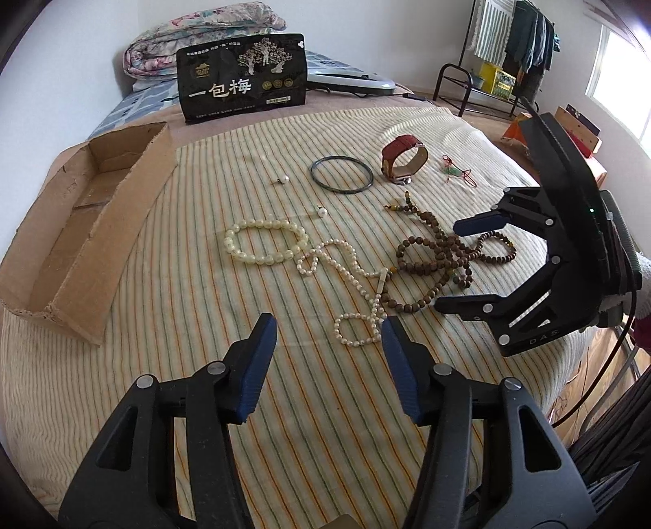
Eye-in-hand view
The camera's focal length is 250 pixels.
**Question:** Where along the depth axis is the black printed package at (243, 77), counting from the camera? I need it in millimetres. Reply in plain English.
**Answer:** The depth of the black printed package at (243, 77) is 346 millimetres.

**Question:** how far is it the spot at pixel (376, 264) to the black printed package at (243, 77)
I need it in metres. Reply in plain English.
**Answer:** A straight line from the spot at pixel (376, 264) to the black printed package at (243, 77) would be 0.400 metres long.

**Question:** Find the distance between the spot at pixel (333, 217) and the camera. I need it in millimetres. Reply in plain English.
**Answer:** From the viewpoint of this photo, the spot at pixel (333, 217) is 232 millimetres away.

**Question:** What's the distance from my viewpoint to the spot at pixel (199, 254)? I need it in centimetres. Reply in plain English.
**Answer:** Measured from the camera, the spot at pixel (199, 254) is 19.5 centimetres away.

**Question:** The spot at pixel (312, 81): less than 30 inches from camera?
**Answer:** yes

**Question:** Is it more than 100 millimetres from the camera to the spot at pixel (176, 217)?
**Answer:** yes

